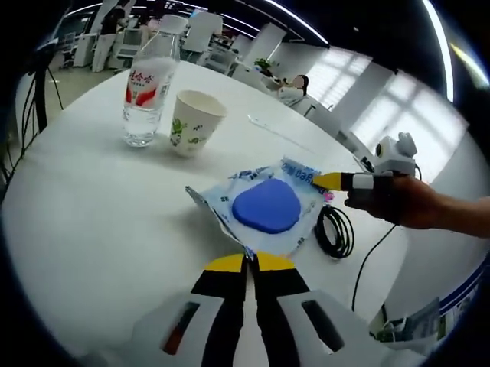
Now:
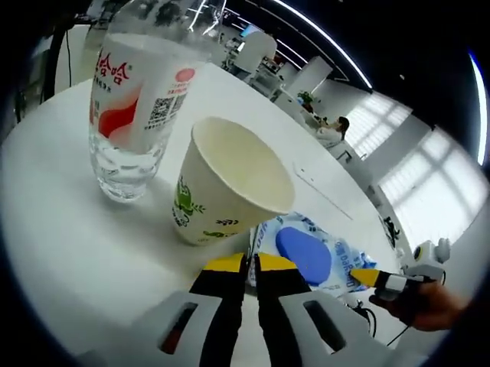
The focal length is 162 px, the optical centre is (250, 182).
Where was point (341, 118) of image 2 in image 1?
[300, 76]
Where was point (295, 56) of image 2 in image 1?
[247, 27]
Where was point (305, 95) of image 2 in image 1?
[261, 62]
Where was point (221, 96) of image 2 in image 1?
[182, 81]
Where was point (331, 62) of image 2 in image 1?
[283, 26]
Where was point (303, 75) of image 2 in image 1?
[257, 43]
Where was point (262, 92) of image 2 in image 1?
[218, 70]
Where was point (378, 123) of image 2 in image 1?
[340, 75]
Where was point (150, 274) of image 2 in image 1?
[164, 173]
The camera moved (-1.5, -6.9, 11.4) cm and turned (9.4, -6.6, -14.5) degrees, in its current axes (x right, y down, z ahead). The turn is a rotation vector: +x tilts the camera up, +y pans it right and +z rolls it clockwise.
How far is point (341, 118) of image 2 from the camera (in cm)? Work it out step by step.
Same point in image 1: (300, 76)
Lens distortion: too large to triangulate
Depth ≈ 194.2 cm
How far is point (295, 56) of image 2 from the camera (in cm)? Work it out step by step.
Same point in image 1: (247, 27)
Lens distortion: too large to triangulate
Depth ≈ 475.5 cm
